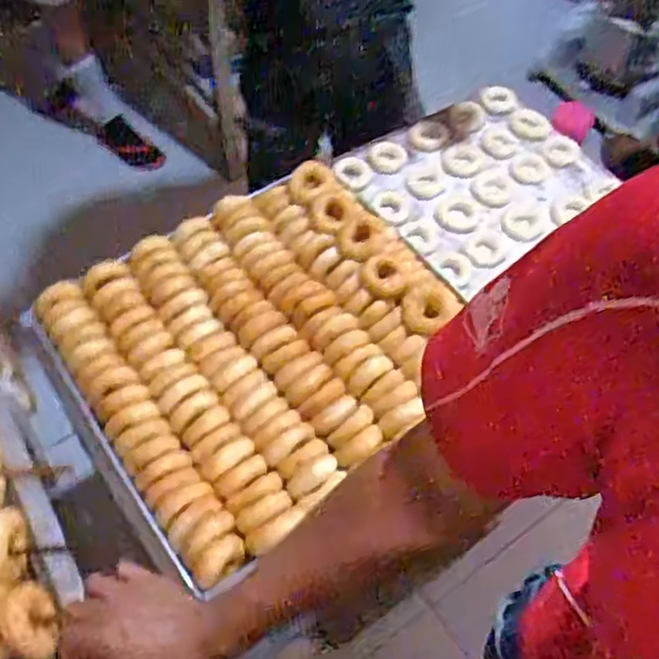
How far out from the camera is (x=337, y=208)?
1.059m

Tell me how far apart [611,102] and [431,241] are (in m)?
1.609

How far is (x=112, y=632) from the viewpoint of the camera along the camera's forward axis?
25.31 inches

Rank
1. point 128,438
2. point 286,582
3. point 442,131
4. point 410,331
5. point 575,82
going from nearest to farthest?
point 286,582 → point 128,438 → point 410,331 → point 442,131 → point 575,82

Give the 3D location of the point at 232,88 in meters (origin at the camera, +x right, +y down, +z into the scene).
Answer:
(-0.179, -0.444, 1.267)

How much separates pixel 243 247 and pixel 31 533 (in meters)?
0.482

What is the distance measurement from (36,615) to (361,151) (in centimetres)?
85.3

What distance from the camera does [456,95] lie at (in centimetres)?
225.3

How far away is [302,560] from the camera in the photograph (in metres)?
0.687

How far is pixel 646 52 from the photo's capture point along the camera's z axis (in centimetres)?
227.9

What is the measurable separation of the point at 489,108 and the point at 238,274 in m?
0.599

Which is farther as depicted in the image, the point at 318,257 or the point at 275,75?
the point at 275,75

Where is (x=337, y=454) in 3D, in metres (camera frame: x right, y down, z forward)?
(0.009, 0.151, 0.851)

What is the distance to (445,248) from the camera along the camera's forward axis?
1109 mm

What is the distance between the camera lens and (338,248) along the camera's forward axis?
1.014 metres

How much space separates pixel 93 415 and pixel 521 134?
875mm

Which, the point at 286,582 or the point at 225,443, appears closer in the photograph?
the point at 286,582

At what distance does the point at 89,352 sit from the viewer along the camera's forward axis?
0.912 meters

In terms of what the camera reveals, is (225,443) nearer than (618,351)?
No

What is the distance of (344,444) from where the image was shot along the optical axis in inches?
33.90

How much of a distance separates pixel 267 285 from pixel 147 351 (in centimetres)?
18.9

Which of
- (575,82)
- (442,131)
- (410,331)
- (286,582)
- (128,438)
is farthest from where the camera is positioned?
(575,82)

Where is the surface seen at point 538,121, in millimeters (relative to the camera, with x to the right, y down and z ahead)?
(385, -383, 1279)
